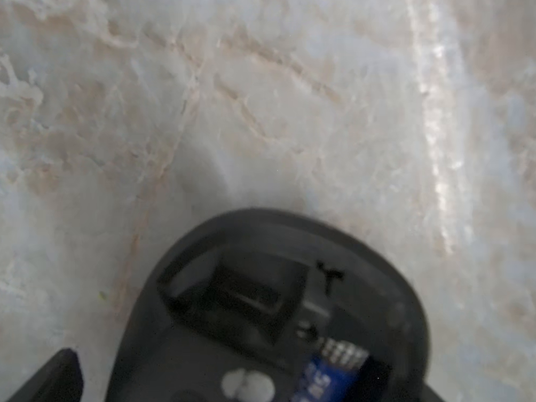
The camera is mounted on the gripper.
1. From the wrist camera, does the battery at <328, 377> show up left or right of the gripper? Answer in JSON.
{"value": "right"}
